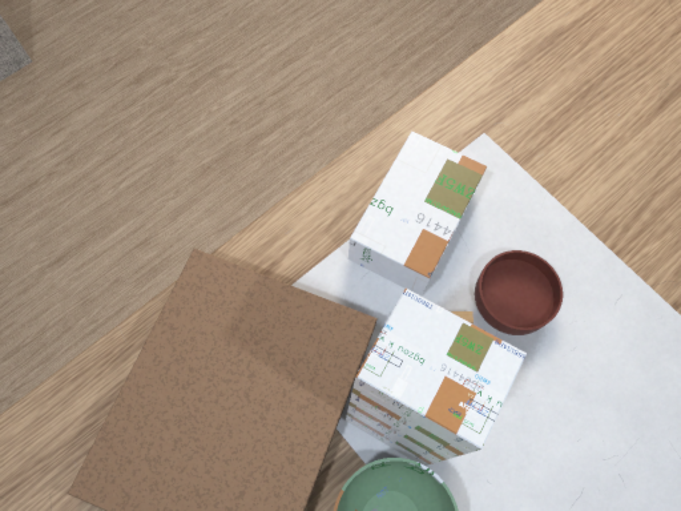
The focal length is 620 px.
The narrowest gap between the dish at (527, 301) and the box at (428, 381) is 3 inches.
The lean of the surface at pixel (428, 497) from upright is 34°.
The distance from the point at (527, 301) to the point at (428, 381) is 10 inches.
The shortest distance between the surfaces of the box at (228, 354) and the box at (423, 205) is 2 inches.
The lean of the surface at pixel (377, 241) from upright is 89°.
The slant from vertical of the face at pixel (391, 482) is 41°.
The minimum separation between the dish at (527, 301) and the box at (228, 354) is 4 inches.
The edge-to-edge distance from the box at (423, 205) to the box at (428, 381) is 3 inches.
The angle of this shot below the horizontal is 69°.
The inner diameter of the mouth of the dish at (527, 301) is 3 inches.
